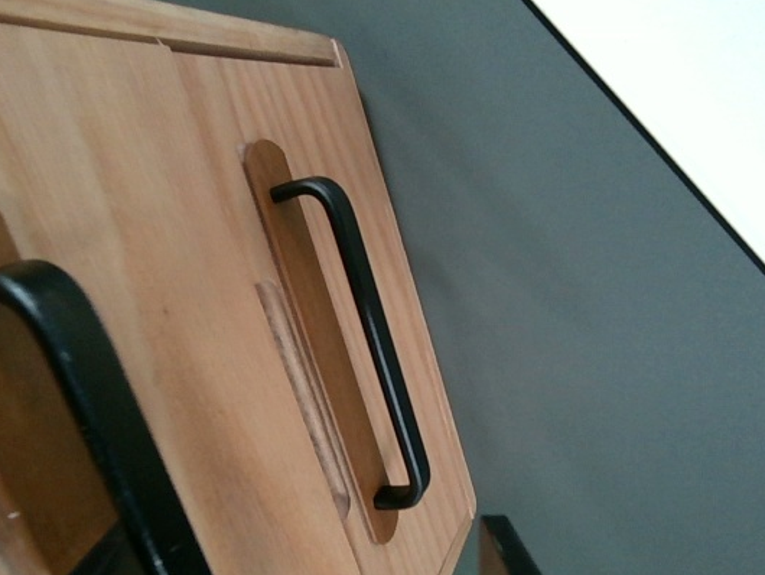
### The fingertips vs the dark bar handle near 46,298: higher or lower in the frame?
The fingertips are lower in the frame.

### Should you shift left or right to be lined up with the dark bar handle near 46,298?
Looks like left.

